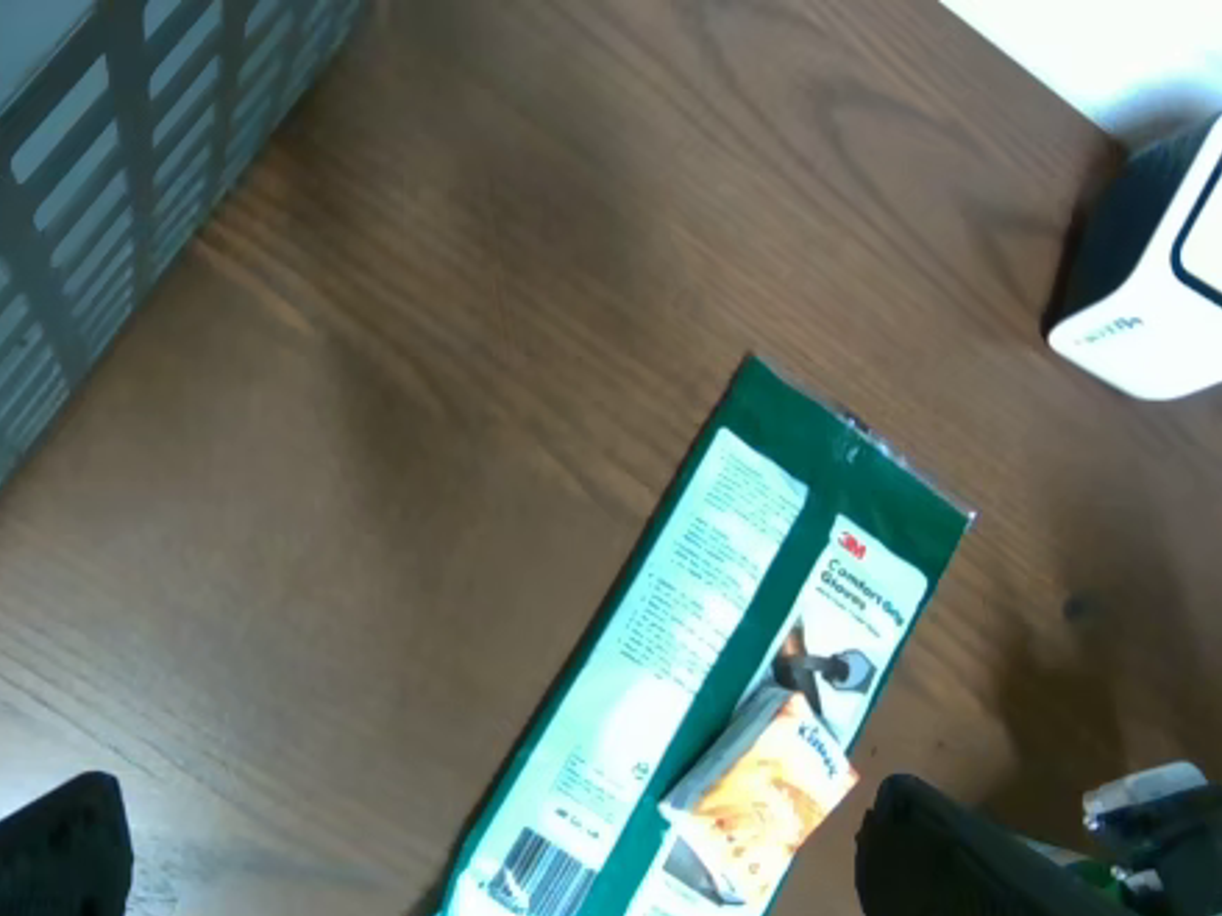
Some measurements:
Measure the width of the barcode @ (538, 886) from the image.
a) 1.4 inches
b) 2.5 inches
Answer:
a
